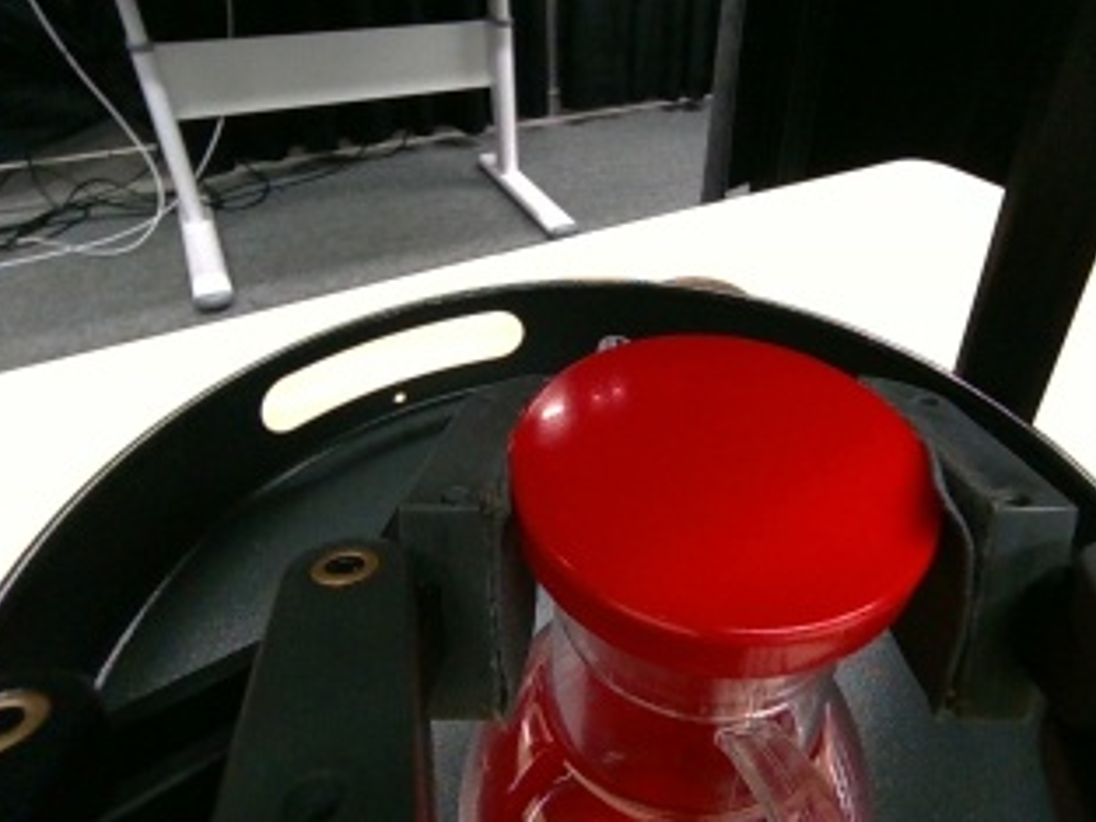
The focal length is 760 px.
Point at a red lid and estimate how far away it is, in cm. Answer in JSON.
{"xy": [723, 480], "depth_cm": 7.9}
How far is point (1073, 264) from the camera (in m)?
0.18
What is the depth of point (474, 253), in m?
1.70
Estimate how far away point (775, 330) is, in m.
0.26
